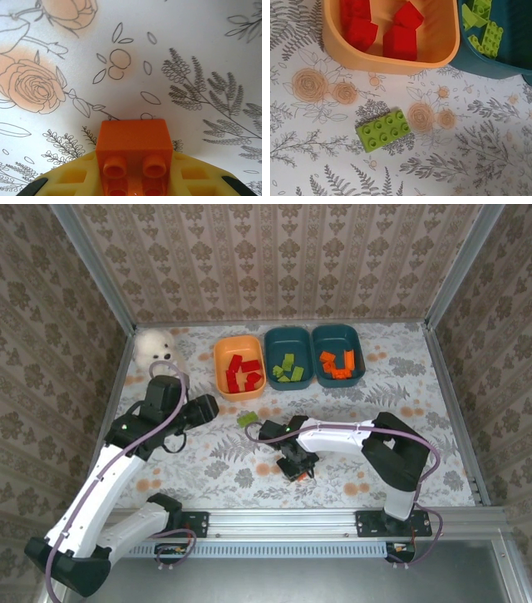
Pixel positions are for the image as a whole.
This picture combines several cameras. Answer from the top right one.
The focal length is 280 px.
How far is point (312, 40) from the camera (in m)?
0.326
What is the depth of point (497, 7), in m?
0.469
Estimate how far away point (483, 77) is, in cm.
43.3
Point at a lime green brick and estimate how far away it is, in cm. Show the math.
Position in the image: (383, 130)
Opposite edges: (377, 118), (389, 143)
Span in pixels = √((389 - 377)² + (143 - 118)²) = 28 px
Actual span ≈ 3.3 cm
Depth = focal length × actual span / span in pixels = 280 × 3.3 / 28 = 33.0 cm
